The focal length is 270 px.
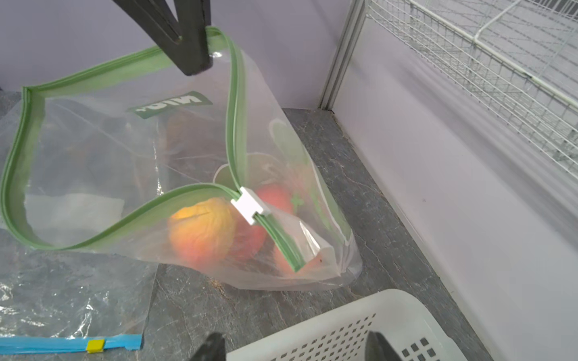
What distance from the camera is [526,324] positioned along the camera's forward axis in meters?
0.358

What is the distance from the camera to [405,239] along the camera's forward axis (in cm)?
49.3

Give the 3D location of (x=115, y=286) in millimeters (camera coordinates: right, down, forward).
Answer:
(-207, 119, 319)

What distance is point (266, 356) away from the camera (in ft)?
0.710

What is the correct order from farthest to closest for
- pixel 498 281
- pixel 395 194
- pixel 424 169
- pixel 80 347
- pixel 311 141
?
pixel 311 141 → pixel 395 194 → pixel 424 169 → pixel 498 281 → pixel 80 347

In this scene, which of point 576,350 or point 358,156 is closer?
point 576,350

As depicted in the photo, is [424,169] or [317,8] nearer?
[424,169]

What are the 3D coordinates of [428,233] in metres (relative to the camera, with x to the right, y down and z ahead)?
(0.266, 0.094, 0.507)

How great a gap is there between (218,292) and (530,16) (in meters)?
0.522

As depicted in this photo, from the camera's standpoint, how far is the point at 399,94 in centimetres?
57.8

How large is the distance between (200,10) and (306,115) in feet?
1.996

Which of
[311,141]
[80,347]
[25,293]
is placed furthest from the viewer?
[311,141]

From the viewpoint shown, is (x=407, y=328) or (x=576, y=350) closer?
(x=407, y=328)

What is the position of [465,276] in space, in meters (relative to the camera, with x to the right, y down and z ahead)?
(0.293, 0.151, 0.439)

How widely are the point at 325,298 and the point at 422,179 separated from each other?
0.978 feet

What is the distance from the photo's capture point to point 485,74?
27.5 centimetres

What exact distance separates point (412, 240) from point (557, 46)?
1.046ft

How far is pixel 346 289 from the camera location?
0.392 metres

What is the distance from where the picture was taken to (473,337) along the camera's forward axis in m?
0.390

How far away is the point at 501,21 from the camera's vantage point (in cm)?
38.8

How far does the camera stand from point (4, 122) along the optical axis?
0.449 metres

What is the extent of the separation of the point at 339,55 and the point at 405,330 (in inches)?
24.76

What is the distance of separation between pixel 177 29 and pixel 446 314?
47.8cm
